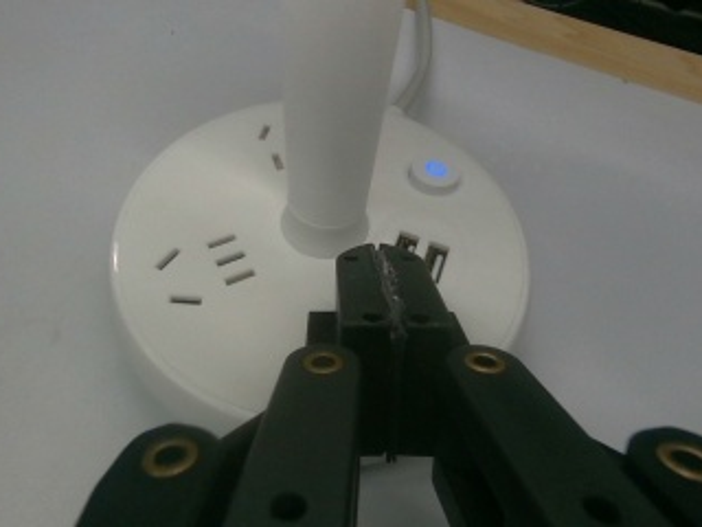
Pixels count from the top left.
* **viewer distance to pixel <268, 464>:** 53 mm
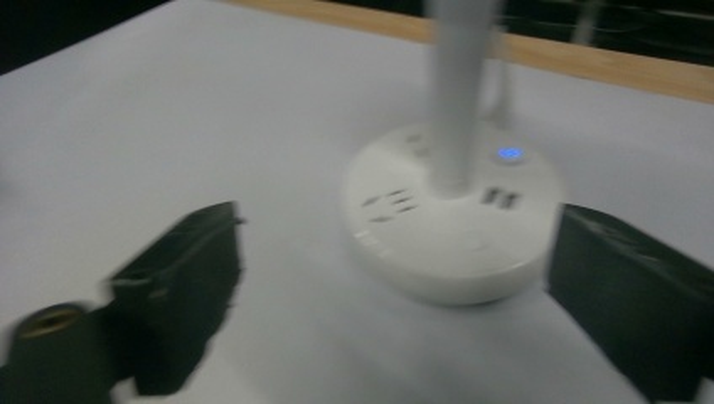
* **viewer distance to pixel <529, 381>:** 156 mm
